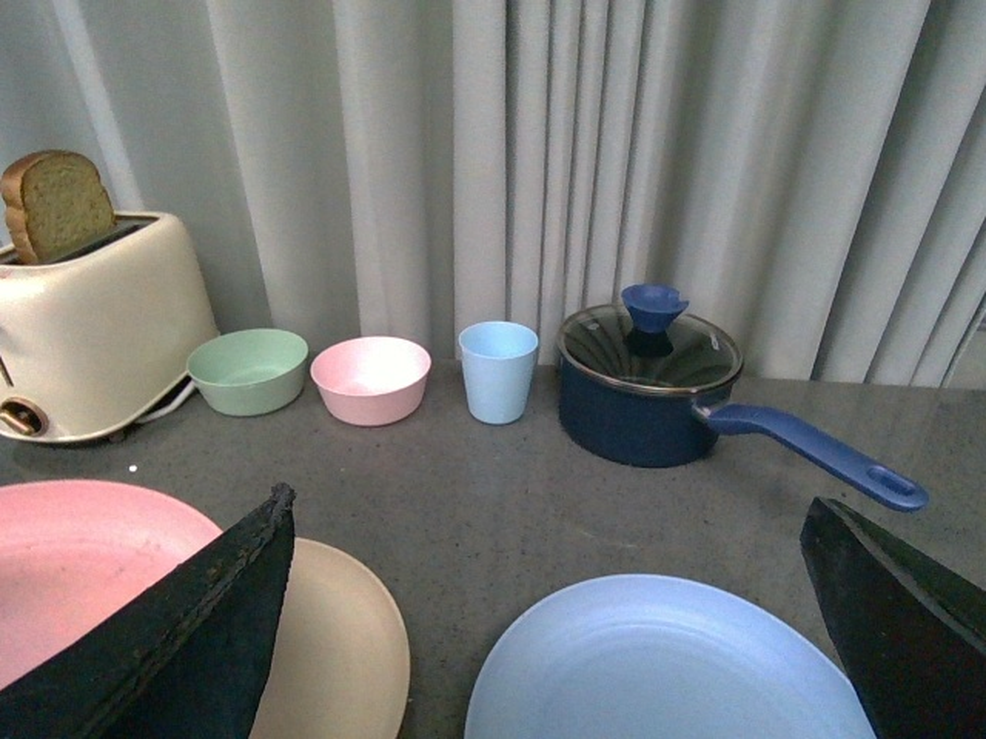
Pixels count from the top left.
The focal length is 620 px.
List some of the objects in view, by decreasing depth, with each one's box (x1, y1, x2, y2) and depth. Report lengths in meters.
1. green bowl: [188, 329, 308, 416], 0.663 m
2. pink bowl: [311, 336, 431, 426], 0.657 m
3. dark blue saucepan: [558, 285, 929, 511], 0.619 m
4. light blue cup: [459, 322, 538, 425], 0.587 m
5. bread slice: [0, 149, 116, 265], 0.548 m
6. cream toaster: [0, 212, 217, 443], 0.513 m
7. light blue plate: [465, 574, 875, 739], 0.376 m
8. beige plate: [251, 539, 410, 739], 0.361 m
9. pink plate: [0, 480, 220, 688], 0.337 m

